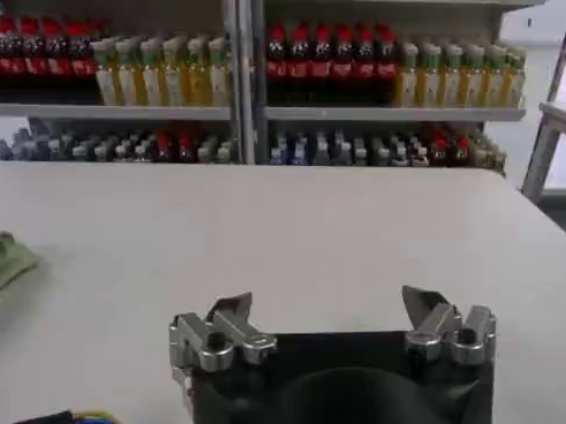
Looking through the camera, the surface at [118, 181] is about 23.1 in away.
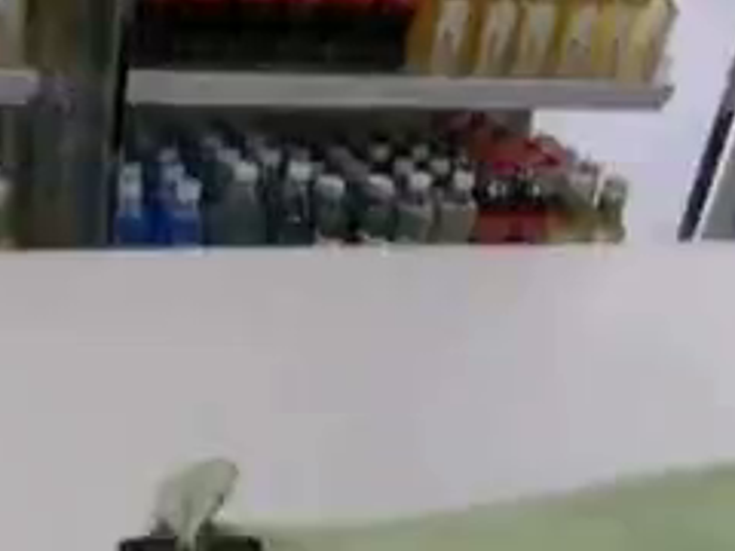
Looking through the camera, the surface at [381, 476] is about 16.7 in away.
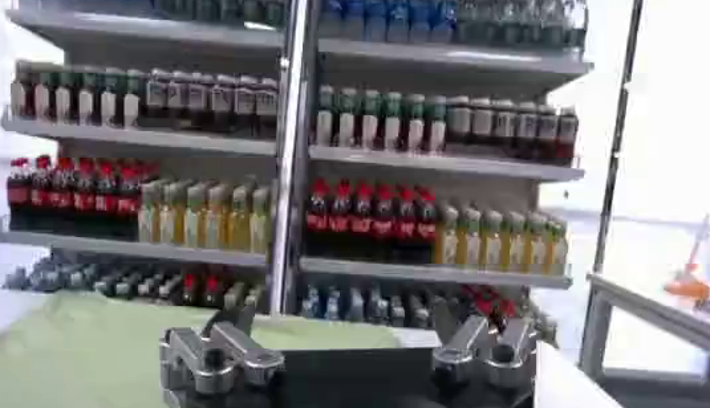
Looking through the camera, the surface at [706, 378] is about 87.7 in away.
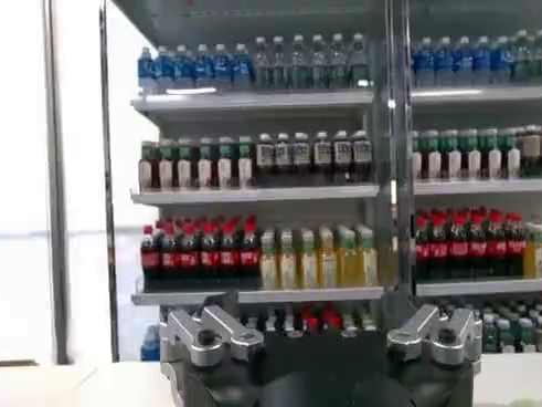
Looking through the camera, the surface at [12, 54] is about 77.2 in away.
